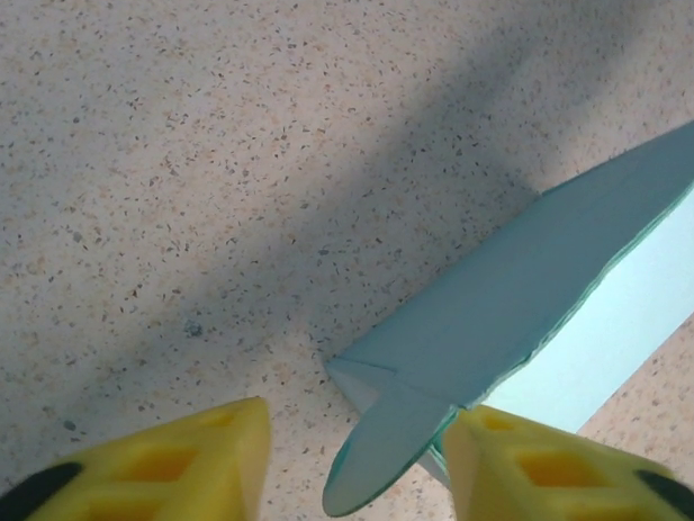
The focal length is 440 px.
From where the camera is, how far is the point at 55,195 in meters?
0.212

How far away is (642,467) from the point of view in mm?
63

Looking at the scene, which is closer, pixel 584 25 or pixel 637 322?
pixel 637 322

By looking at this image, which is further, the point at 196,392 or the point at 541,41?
the point at 541,41

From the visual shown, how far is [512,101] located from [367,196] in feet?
0.365

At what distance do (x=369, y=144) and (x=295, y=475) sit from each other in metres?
0.170

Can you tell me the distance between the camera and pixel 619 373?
119mm

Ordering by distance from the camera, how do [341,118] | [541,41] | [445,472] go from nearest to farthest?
[445,472] → [341,118] → [541,41]

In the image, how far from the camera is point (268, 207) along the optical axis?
225mm

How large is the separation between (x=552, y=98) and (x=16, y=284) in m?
0.306

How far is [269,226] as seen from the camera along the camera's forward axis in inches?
8.76

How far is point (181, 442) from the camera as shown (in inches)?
2.79

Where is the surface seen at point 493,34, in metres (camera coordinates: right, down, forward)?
(0.092, -0.142, 0.272)

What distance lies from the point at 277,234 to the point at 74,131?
0.116 meters

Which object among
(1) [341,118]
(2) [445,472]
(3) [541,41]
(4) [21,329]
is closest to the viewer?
(2) [445,472]

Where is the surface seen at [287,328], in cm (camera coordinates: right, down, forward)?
(-2.9, 3.2, 21.1)

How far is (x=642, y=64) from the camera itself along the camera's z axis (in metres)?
0.282

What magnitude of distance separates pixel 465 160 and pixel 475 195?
21mm

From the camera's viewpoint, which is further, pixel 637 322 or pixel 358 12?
pixel 358 12

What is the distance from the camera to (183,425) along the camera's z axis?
7.7 cm

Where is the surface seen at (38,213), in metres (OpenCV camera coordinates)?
(-0.148, -0.023, 0.209)

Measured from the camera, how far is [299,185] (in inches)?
9.06

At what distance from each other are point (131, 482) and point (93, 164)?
201mm
